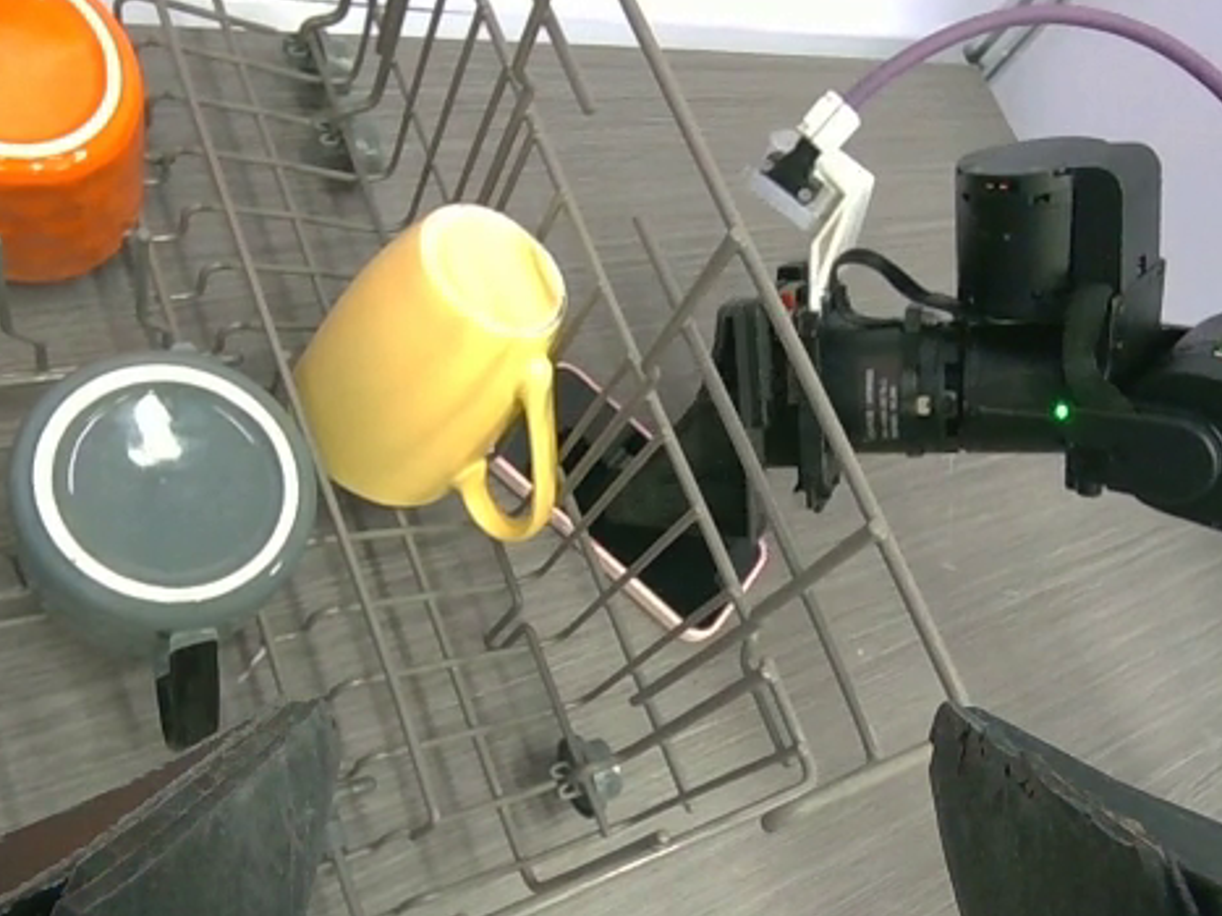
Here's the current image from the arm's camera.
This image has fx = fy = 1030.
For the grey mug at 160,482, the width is 89 mm.
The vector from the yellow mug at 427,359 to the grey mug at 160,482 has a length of 97 mm.
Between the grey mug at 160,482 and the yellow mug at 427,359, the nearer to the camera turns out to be the grey mug.
